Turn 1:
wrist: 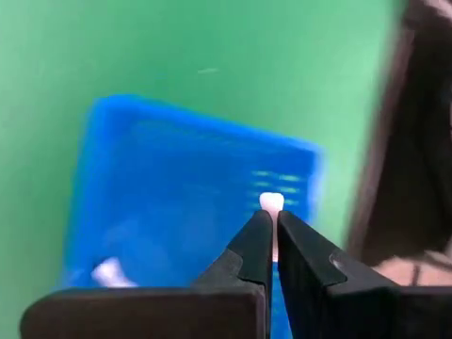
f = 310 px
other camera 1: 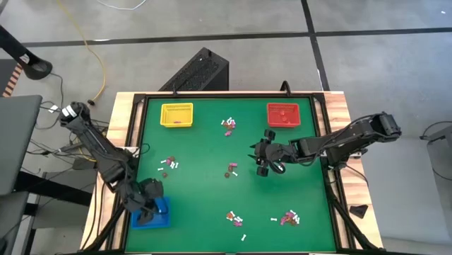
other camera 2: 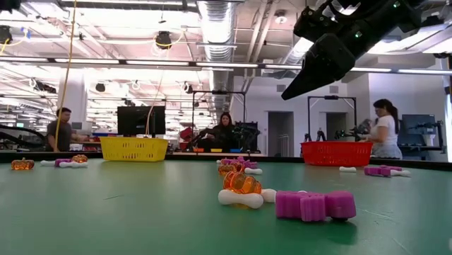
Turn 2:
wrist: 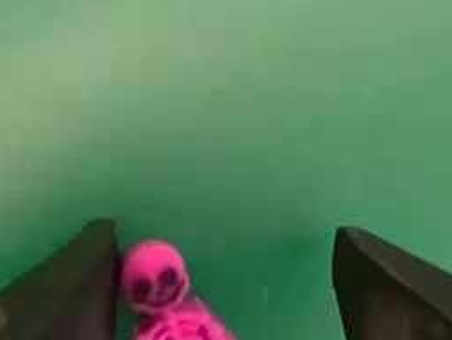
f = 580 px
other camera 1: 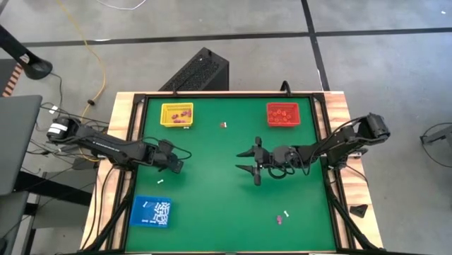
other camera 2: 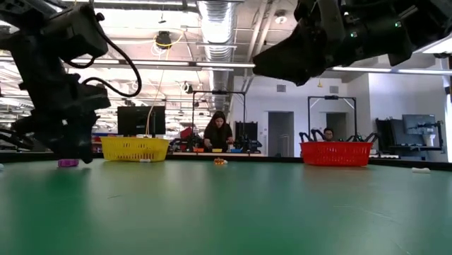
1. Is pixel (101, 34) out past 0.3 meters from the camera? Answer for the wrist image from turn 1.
No
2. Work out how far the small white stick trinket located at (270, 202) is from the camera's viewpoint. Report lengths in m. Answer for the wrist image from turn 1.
0.103
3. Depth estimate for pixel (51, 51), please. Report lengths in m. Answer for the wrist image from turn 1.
0.148
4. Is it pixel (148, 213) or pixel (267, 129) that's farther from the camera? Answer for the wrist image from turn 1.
pixel (267, 129)
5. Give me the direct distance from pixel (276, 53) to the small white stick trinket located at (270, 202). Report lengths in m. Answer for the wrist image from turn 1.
0.142
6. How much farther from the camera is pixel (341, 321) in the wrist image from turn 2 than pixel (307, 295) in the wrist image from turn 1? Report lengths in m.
0.039
